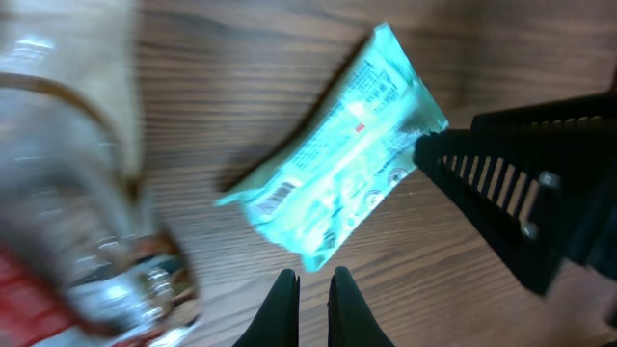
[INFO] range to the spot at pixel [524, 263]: 11.7 cm
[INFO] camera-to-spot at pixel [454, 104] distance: 21.0 cm
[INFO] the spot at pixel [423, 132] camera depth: 17.7 cm
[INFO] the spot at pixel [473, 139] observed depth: 13.3 cm
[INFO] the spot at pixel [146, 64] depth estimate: 14.7 cm
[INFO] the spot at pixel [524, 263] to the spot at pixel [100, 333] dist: 19.6 cm
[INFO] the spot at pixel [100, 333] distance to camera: 15.5 cm
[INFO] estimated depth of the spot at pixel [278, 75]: 16.8 cm
